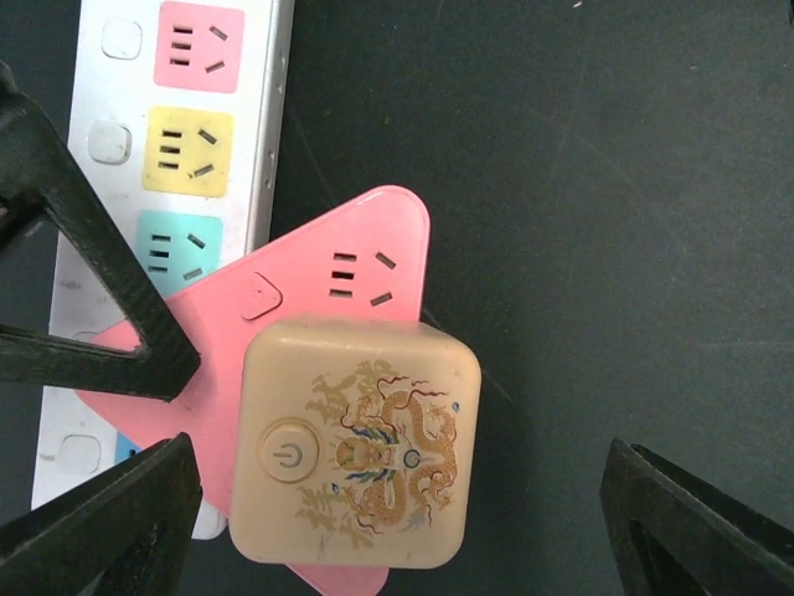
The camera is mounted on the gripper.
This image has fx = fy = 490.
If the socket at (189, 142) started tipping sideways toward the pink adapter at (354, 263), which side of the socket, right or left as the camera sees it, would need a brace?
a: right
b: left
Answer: a
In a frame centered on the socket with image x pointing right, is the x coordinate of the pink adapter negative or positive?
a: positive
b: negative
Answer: a
